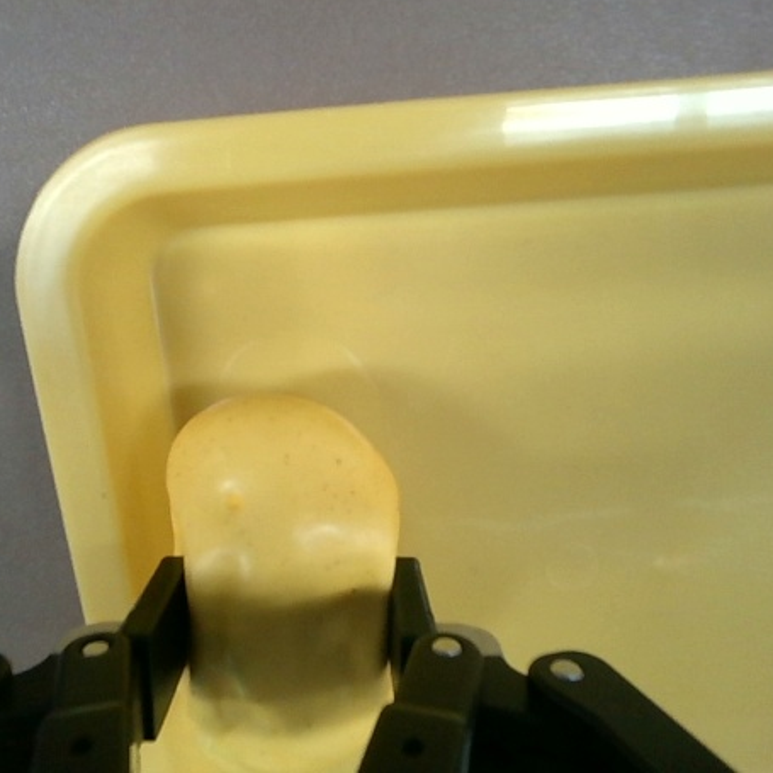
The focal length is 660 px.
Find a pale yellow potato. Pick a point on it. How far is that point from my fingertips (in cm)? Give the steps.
Where the fingertips would meet: at (290, 621), depth ≈ 16.4 cm
Pale yellow potato: at (282, 493), depth ≈ 13.4 cm
Ahead = object depth − fingertip depth = 13.4 − 16.4 = -3.0 cm
Right of the fingertips ≈ 0.0 cm
Down from the fingertips ≈ -3.8 cm
Distance = √(ahead² + right² + down²) = √((-3.0)² + 0.0² + (-3.8)²) = 4.8 cm
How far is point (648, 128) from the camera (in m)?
0.146
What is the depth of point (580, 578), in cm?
20.0
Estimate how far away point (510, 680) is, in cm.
11.4
